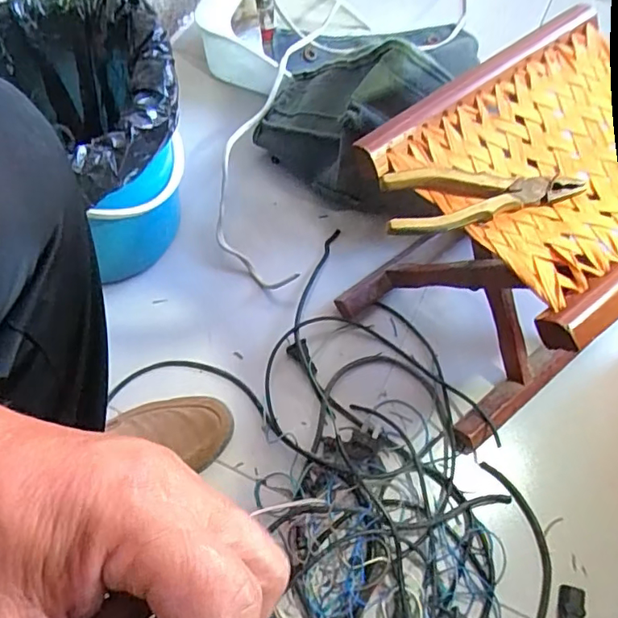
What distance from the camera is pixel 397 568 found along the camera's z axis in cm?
57.4

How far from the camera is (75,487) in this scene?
0.148 meters

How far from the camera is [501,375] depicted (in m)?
0.672

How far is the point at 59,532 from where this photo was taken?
14.2cm

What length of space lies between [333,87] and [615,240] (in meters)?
0.442

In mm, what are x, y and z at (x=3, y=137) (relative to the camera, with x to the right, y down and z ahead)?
(-163, -92, 292)

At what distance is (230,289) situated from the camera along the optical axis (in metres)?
0.742

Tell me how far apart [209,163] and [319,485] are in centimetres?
51.5

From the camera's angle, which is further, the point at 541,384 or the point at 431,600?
the point at 541,384

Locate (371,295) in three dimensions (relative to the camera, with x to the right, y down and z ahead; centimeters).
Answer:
(8.2, -1.8, 71.1)

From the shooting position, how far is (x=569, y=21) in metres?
0.535

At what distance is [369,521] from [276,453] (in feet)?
0.416

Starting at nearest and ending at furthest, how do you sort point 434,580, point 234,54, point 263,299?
point 434,580 < point 263,299 < point 234,54

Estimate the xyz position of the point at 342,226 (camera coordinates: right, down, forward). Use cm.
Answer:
(4.8, -11.8, 77.6)

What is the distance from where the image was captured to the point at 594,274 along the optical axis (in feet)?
1.347

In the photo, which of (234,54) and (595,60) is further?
(234,54)

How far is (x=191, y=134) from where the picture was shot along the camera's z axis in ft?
2.906

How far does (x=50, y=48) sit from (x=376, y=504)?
2.202ft

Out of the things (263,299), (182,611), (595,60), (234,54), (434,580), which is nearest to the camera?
(182,611)

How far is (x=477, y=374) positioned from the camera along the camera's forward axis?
68.7cm

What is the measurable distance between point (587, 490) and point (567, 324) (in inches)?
12.90

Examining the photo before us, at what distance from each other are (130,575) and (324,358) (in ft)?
1.813
